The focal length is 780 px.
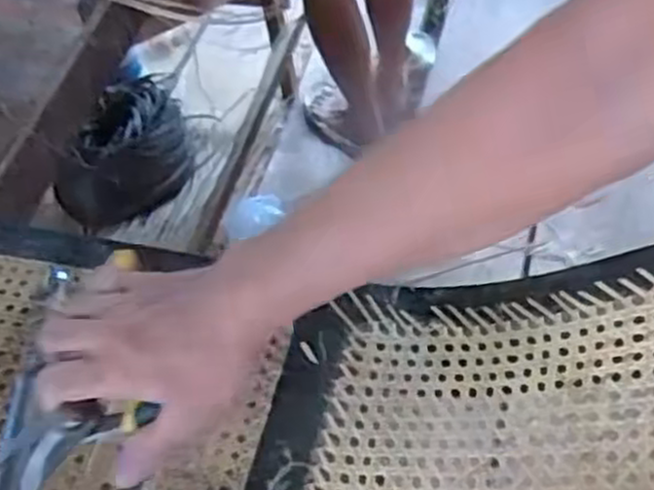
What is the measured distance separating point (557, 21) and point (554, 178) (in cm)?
6.8

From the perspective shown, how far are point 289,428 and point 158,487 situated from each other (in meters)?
0.093

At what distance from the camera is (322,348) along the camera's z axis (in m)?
0.561

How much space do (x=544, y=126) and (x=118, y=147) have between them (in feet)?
4.135

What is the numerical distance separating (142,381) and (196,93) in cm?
131.1

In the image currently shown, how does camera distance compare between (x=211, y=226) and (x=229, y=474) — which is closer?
(x=229, y=474)

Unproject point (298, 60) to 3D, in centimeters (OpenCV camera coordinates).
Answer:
(-6.1, -40.8, 176.2)

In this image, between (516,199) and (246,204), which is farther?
(246,204)

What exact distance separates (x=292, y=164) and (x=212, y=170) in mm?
176

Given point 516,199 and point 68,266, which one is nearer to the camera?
point 516,199

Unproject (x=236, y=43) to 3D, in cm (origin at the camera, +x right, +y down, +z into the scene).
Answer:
(-20.6, -46.1, 183.1)

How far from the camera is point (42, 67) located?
0.908 metres

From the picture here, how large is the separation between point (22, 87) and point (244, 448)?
557 millimetres

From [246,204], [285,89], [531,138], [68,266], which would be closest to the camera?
[531,138]

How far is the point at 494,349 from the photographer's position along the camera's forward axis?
0.516m

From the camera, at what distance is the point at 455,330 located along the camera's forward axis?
546 millimetres

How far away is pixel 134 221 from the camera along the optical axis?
1518 millimetres

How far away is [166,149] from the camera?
1.548 meters

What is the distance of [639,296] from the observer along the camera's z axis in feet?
1.537

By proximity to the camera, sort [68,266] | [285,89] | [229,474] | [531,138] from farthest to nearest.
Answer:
[285,89]
[68,266]
[229,474]
[531,138]

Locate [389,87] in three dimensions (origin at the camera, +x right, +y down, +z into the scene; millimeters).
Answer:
(136, -332, 1664)

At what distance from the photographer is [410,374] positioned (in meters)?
0.535

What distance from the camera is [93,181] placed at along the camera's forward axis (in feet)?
4.800
